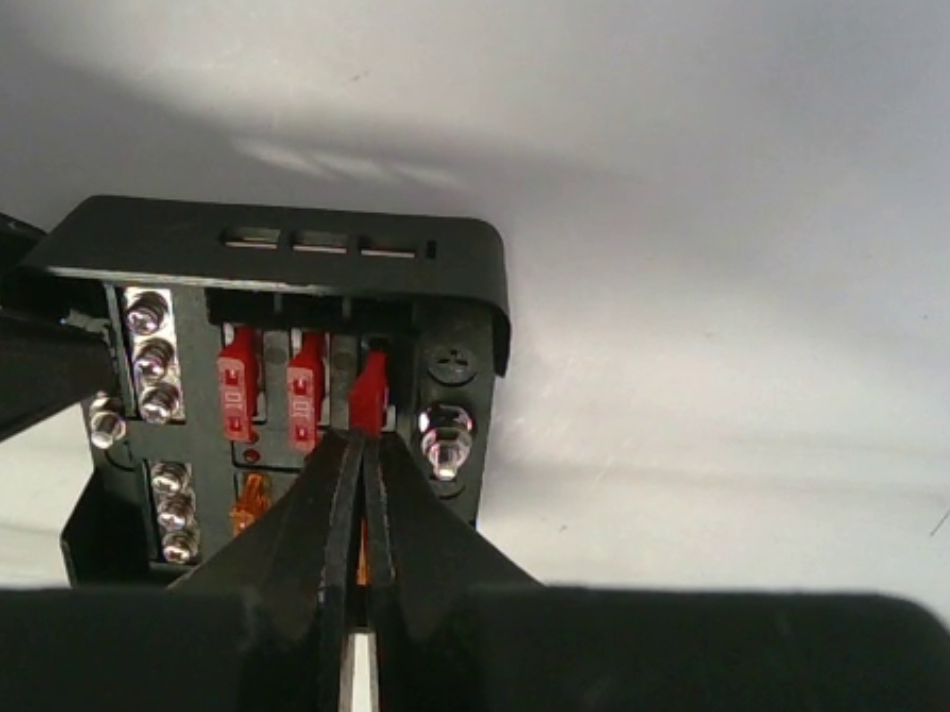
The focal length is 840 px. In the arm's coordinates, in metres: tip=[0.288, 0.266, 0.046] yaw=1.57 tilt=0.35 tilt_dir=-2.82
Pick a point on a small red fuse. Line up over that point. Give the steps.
Small red fuse: at (236, 366)
Going straight down, the gripper lands at: (356, 406)
Gap right in the picture ≈ -0.020 m
Gap up in the picture ≈ 0.012 m
Picture right, in the arm's axes = (cos(yaw), sin(yaw)) = (cos(1.57), sin(1.57)) = (0.001, 1.000)
Picture up, in the arm's axes = (-sin(yaw), cos(yaw)) = (-1.000, 0.001)
Move = gap right * picture right + gap up * picture up = -0.020 * (0.001, 1.000) + 0.012 * (-1.000, 0.001) = (-0.012, -0.020) m
New position = tip + move = (0.288, 0.266) + (-0.012, -0.020) = (0.276, 0.246) m
Distance to move = sqrt((-0.012)^2 + (-0.020)^2) = 0.023 m
Already lined up (within 0.02 m)? 0.023 >= 0.02, so no
